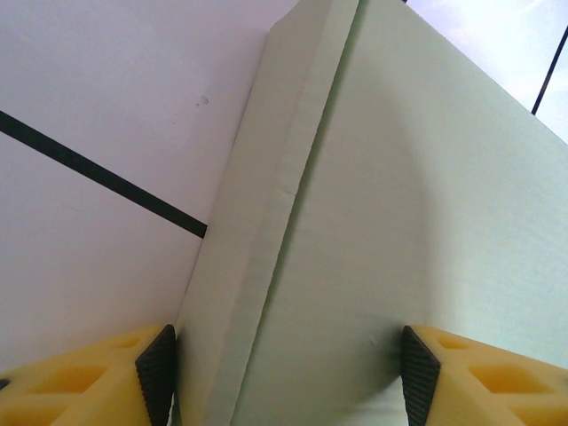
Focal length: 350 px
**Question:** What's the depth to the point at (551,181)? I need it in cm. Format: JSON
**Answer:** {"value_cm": 12.2}

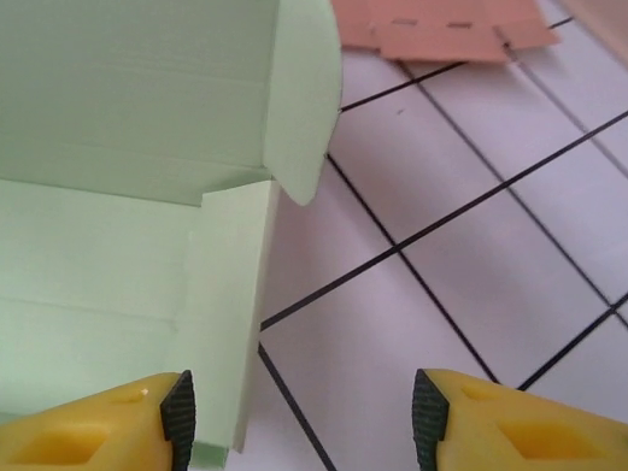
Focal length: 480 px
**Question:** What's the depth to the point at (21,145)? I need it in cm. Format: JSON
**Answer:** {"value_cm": 20.3}

